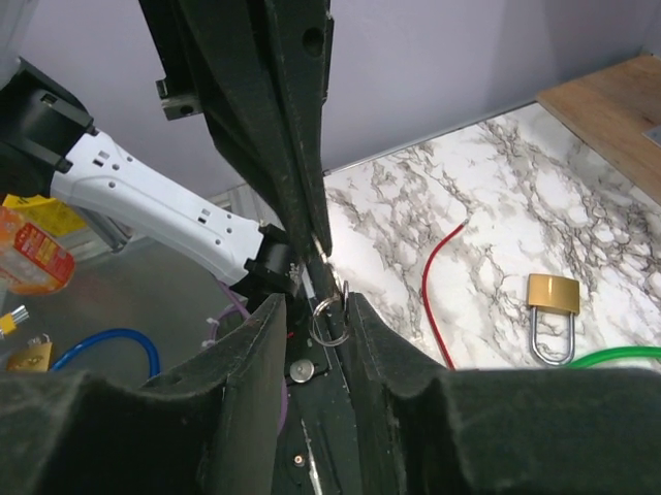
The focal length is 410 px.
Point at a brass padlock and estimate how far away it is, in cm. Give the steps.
Pixel: (554, 294)
Edge pixels: (530, 319), (573, 319)
Size in pixels = 573 - 530 = 43 px
True size ≈ 4.8 cm
Depth = focal length * true size / size in pixels = 410 * 4.8 / 43 = 45.8 cm
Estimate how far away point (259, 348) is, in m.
0.094
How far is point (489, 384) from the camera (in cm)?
3.4
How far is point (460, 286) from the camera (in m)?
0.533
